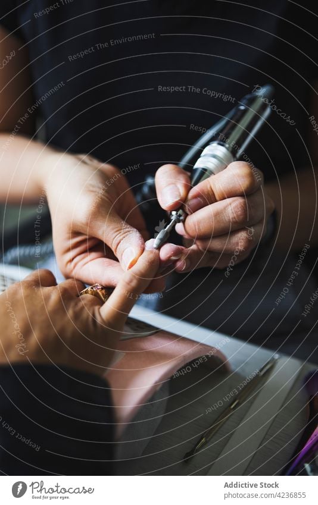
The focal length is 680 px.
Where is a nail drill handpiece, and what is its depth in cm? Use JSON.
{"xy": [224, 145], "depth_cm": 48.0}
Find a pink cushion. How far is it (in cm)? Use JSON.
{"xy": [150, 369], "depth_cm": 44.5}
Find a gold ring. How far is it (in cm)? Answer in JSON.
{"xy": [97, 292], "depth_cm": 45.3}
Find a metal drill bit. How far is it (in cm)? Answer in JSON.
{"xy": [168, 228], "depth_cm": 45.2}
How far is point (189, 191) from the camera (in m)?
0.469
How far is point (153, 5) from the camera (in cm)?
55.6
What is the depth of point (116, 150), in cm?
57.7
